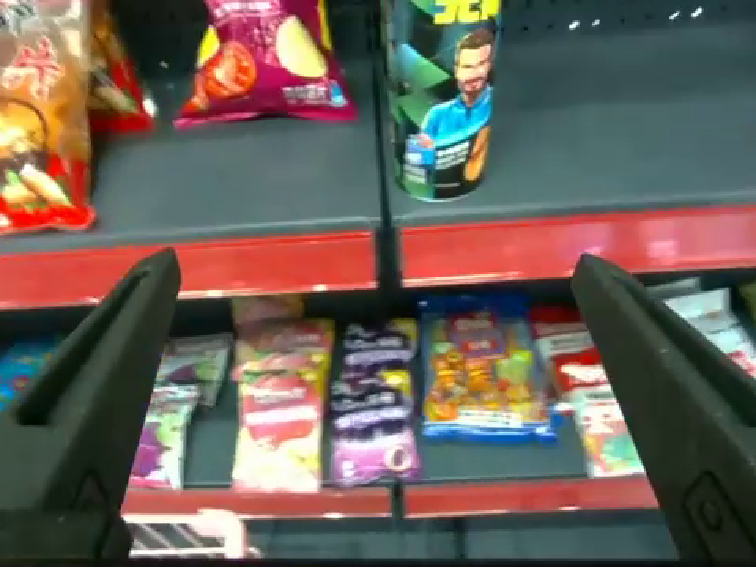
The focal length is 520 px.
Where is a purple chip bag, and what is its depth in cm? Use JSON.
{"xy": [375, 455], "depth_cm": 65.7}
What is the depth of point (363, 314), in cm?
81.6
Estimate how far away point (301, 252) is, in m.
0.352
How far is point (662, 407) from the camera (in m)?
0.094
